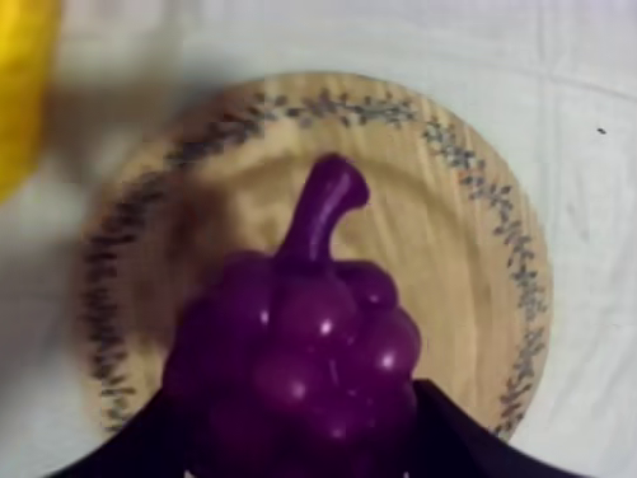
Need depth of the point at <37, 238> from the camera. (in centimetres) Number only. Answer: 30.3
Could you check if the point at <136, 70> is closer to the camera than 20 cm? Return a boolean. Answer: False
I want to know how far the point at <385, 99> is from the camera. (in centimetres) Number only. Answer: 33.9
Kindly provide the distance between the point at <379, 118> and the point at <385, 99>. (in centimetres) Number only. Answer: 1.5
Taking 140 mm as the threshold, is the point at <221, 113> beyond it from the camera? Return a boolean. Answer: True
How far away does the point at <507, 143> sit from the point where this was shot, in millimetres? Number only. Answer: 356
